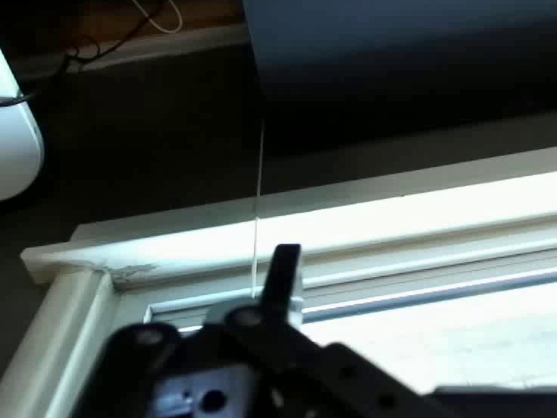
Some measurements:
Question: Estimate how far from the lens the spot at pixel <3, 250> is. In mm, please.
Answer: 701

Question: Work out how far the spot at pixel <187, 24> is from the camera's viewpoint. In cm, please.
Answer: 130.1

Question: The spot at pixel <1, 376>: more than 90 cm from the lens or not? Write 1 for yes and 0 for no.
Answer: 0

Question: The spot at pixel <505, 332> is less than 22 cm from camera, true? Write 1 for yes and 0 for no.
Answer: 0

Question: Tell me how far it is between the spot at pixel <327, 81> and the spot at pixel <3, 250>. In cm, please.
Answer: 43.3

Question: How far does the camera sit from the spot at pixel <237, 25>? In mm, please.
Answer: 1285

